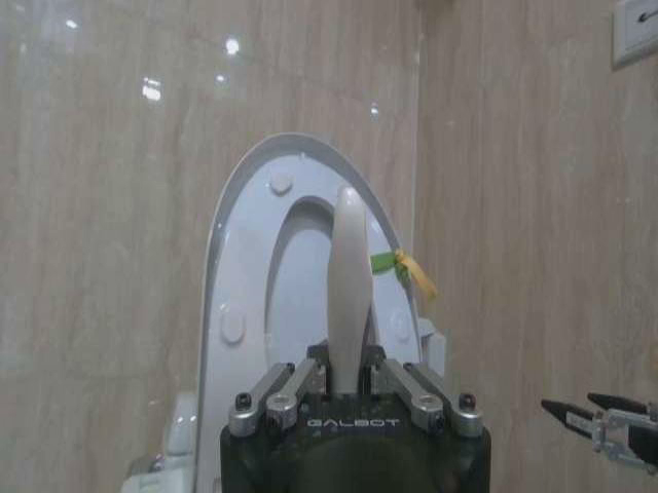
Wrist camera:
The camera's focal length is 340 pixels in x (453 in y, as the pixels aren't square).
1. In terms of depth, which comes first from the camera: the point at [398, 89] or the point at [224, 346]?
the point at [224, 346]
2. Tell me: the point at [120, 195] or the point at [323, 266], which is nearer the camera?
the point at [323, 266]
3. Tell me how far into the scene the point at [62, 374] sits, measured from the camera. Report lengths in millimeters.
672 mm
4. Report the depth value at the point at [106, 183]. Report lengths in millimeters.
729 mm
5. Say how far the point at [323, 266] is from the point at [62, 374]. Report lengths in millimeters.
553 mm
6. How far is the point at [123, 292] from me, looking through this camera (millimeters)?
730 mm
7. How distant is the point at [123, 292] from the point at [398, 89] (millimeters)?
930 mm
